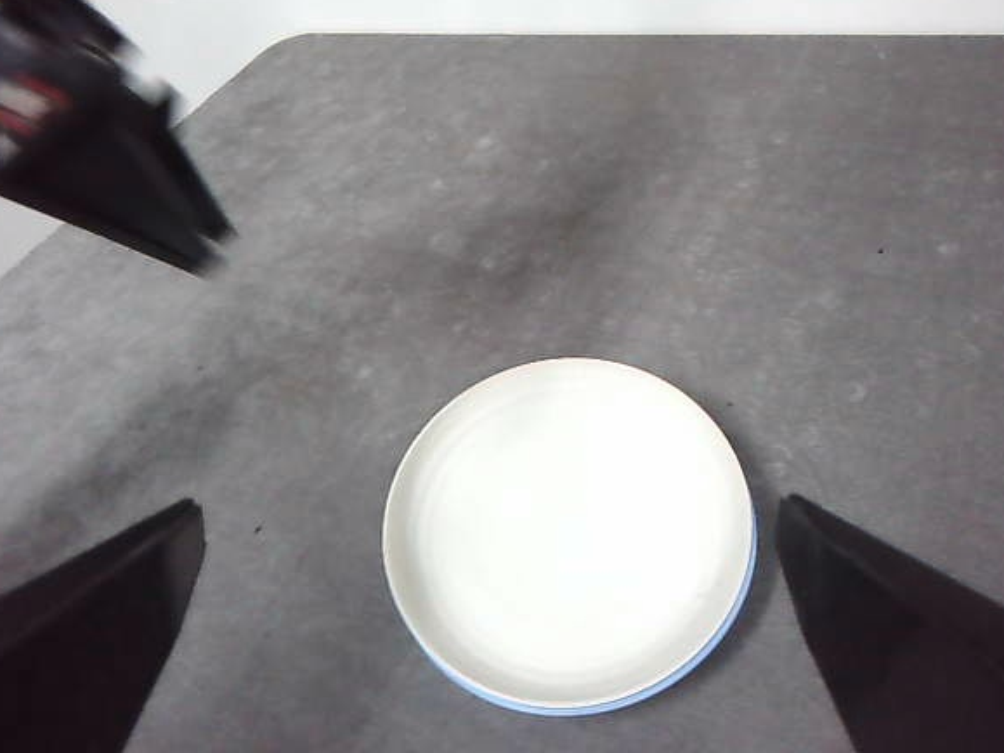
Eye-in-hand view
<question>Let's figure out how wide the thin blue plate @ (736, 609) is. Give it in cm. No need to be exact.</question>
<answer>20 cm</answer>
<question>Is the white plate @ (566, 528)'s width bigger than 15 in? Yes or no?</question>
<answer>no</answer>
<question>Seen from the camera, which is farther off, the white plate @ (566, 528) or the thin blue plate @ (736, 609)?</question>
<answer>the white plate</answer>
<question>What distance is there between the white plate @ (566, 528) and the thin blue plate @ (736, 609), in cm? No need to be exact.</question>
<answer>10 cm</answer>
